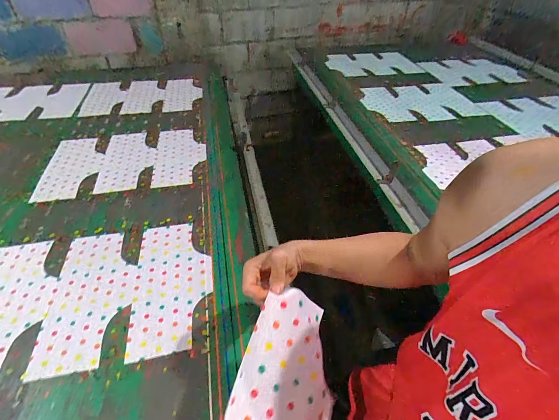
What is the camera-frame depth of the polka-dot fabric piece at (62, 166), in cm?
94.0
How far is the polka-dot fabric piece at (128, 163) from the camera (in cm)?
97.3
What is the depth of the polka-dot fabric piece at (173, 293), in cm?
65.4
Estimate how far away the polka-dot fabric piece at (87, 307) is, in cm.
63.0
